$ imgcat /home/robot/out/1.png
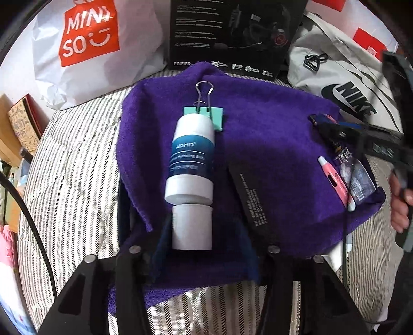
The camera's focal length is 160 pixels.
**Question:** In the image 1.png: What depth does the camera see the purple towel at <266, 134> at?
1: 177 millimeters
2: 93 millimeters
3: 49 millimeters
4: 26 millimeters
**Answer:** 1

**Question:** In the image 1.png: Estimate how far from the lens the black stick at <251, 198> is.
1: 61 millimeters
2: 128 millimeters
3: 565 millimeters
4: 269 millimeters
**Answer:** 2

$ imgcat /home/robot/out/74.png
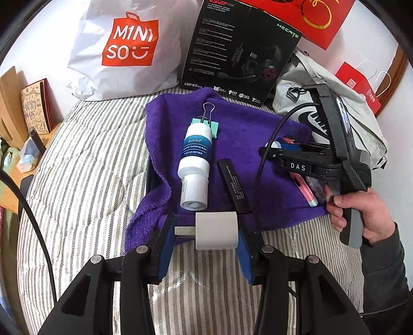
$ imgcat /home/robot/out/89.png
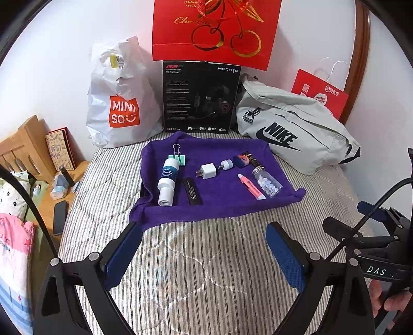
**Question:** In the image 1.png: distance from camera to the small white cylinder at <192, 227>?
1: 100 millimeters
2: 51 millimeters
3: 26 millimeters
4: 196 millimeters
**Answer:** 1

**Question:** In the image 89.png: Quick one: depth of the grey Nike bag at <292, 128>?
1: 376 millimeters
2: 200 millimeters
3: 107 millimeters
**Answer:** 1

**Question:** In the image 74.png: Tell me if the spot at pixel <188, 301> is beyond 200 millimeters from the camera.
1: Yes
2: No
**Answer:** 2

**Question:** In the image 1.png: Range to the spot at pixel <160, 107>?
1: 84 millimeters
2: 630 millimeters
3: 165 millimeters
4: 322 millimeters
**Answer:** 3

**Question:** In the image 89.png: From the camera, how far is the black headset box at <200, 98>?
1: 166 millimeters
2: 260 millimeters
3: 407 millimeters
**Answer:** 3

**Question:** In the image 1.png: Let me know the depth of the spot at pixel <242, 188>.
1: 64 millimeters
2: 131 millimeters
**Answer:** 2

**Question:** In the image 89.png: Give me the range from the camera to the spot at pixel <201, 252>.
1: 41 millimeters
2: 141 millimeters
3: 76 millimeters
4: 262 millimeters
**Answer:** 4

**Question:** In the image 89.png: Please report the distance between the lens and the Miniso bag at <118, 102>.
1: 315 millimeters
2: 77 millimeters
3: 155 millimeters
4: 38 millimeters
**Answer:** 1

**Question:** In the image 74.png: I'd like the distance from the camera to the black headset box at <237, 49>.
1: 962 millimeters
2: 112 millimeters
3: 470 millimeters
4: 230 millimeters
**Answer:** 4

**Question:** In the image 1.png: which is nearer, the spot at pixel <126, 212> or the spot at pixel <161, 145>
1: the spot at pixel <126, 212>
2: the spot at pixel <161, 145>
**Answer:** 1

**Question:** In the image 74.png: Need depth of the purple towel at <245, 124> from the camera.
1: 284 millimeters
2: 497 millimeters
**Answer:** 1

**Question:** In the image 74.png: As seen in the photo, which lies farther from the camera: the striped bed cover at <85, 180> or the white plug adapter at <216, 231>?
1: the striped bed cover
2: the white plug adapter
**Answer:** 1

